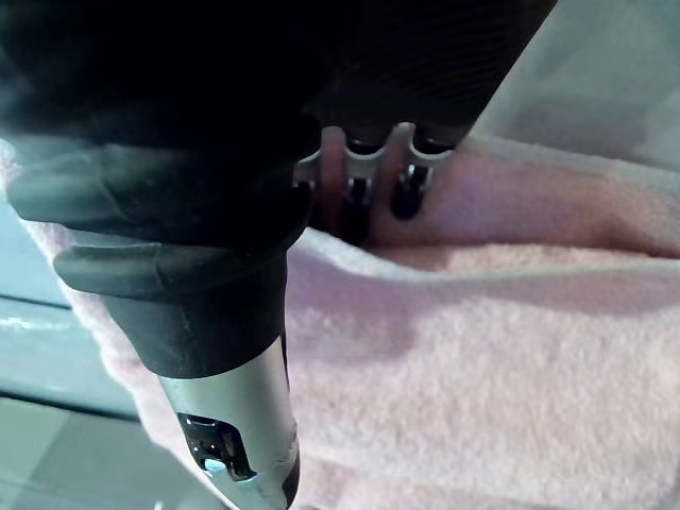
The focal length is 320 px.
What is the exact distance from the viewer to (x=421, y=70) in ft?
0.26

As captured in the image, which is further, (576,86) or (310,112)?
(576,86)

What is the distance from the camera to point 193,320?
71 mm

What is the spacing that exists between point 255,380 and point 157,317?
0.092 feet

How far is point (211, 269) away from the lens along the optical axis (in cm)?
6.2

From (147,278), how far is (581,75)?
0.17 meters

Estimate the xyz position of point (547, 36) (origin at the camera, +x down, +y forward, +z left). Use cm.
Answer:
(-8.9, 12.1, -8.3)

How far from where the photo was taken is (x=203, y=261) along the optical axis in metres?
0.06

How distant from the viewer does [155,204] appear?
0.04 metres

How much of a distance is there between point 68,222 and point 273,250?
40 mm

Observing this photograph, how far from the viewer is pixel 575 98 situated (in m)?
0.13

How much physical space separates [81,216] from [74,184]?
0.02 metres

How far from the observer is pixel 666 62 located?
0.12 metres

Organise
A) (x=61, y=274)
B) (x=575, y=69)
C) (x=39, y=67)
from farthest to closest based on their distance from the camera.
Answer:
(x=575, y=69) > (x=61, y=274) > (x=39, y=67)

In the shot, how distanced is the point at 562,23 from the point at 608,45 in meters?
0.02

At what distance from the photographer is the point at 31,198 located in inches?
2.15

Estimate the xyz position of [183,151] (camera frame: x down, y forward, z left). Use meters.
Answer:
(-0.015, 0.040, 0.019)

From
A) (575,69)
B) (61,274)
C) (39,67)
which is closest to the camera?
(39,67)

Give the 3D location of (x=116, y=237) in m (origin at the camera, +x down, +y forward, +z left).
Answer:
(-0.006, 0.064, 0.044)

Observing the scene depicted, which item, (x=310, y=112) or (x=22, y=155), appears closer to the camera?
(x=22, y=155)

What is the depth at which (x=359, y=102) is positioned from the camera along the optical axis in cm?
8.6

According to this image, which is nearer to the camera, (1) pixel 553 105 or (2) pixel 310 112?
(2) pixel 310 112

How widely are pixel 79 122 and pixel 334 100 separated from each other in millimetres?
58
